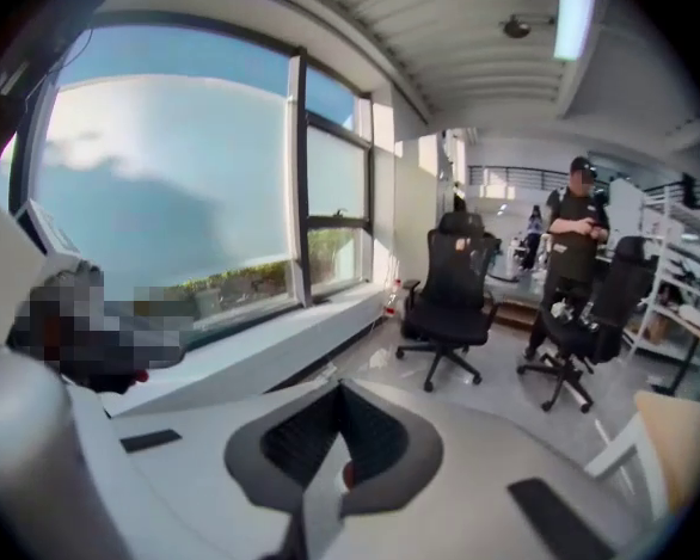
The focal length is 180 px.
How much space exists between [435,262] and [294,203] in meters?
1.124

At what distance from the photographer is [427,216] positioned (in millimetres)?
1496

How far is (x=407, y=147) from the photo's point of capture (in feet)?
4.722

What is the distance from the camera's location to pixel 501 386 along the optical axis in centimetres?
92.8

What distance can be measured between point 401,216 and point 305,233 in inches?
37.59

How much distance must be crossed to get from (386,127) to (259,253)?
1714 millimetres

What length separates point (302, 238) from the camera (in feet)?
4.092

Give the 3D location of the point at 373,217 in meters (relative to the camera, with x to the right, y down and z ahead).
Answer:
(0.249, -0.663, 1.857)

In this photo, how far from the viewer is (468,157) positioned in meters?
4.996

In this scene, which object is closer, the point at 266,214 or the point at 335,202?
the point at 266,214

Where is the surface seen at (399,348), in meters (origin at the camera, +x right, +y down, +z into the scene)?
(0.396, 0.538, 1.343)

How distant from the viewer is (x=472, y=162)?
498.3 centimetres

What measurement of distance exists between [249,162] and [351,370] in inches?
61.88

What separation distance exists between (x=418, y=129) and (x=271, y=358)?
295.4 cm

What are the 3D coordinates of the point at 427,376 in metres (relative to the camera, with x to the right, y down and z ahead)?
(0.511, 0.631, 1.039)

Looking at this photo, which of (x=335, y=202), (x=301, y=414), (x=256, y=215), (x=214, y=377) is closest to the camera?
(x=301, y=414)

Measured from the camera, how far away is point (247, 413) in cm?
6.2

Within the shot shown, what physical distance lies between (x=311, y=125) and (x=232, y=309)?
58.19 inches

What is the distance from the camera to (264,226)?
1108mm

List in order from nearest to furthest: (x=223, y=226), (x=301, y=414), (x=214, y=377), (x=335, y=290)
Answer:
(x=301, y=414) < (x=214, y=377) < (x=223, y=226) < (x=335, y=290)

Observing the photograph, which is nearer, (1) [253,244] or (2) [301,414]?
(2) [301,414]

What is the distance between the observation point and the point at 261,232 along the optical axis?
1.096m
